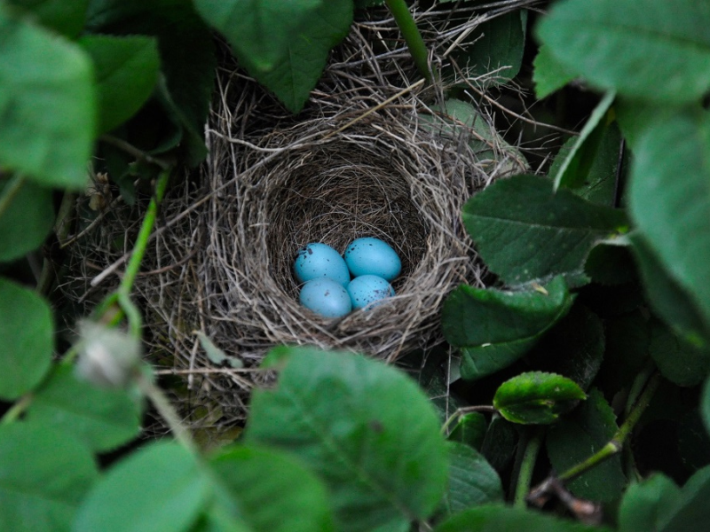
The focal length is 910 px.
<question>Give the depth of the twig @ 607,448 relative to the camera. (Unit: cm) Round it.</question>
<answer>That's 33 cm.</answer>
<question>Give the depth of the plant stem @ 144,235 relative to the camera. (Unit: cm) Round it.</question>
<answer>That's 32 cm.</answer>
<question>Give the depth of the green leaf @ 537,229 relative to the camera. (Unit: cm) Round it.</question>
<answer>That's 34 cm.</answer>
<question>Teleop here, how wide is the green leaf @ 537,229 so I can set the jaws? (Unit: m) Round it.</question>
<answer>Looks like 0.04 m.</answer>
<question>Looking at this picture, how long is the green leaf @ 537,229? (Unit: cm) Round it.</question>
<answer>6 cm end to end.</answer>
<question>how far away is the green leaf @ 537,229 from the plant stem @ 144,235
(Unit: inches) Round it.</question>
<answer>They're about 6 in apart.</answer>
